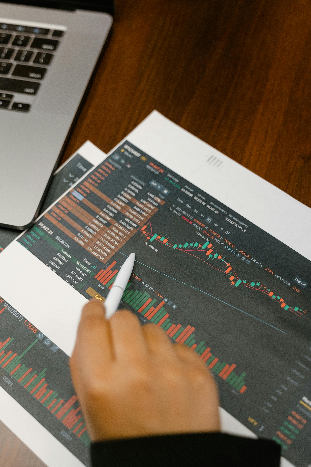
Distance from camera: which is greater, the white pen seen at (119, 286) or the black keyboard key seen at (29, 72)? The black keyboard key.
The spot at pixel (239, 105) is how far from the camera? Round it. 43 centimeters.
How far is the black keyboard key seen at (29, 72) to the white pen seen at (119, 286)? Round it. 23 centimeters.
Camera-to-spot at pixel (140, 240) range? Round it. 37 centimeters.
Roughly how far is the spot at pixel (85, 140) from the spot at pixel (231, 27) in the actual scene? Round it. 20 centimeters.
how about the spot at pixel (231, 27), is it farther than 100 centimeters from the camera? No.
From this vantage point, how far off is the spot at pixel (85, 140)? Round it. 41 centimeters.
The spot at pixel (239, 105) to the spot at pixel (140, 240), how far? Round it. 17 centimeters.
